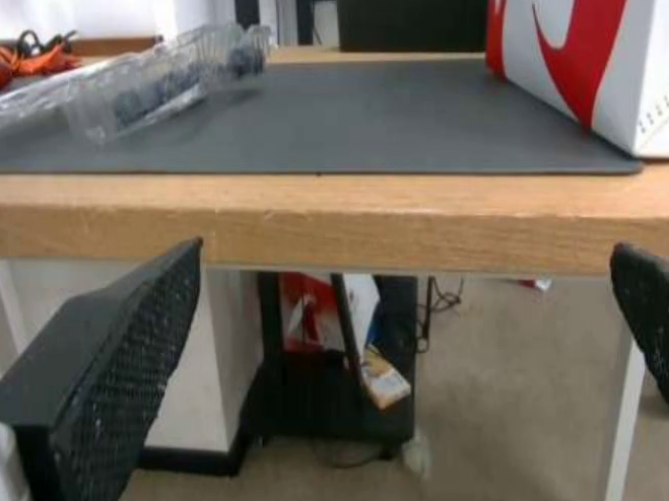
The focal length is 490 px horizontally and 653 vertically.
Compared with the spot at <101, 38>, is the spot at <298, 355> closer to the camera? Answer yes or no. No.
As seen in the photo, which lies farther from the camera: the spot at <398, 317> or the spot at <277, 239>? The spot at <398, 317>.
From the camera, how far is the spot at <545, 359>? 1.43 m.
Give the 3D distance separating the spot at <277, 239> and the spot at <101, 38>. 0.83 m.
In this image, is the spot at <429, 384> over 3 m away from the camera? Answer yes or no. No.
